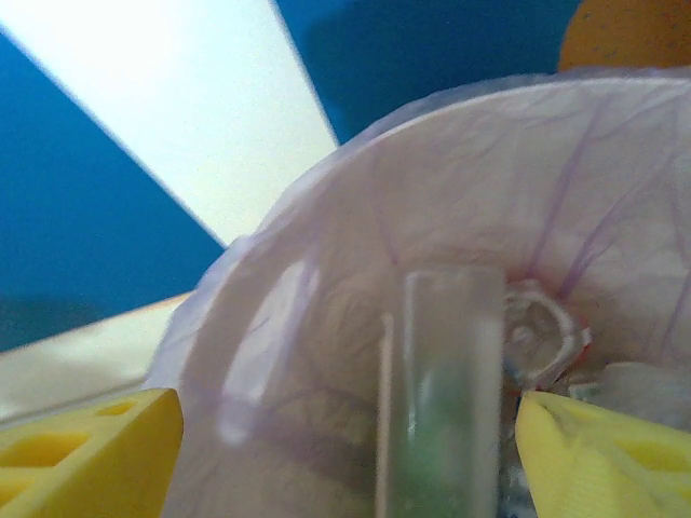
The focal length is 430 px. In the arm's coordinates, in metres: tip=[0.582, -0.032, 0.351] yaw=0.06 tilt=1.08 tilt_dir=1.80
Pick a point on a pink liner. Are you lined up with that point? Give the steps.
Pink liner: at (454, 216)
Spot straight below the gripper: (436, 483)
Gap right in the image ~ 0.030 m
Gap up in the image ~ 0.123 m
Image right, in the arm's axes = (cos(yaw), sin(yaw)) = (cos(0.06), sin(0.06)) = (0.998, 0.060)
Image up, in the arm's axes = (-sin(yaw), cos(yaw)) = (-0.060, 0.998)
Move = gap right * image right + gap up * image up = 0.030 * (0.998, 0.060) + 0.123 * (-0.060, 0.998) = (0.023, 0.125) m
Target = tip + move = (0.582, -0.032) + (0.023, 0.125) = (0.605, 0.093) m
Distance to move = sqrt(0.023**2 + 0.125**2) = 0.127 m
Lined up (within 0.02 m)? 0.127 >= 0.02, so no
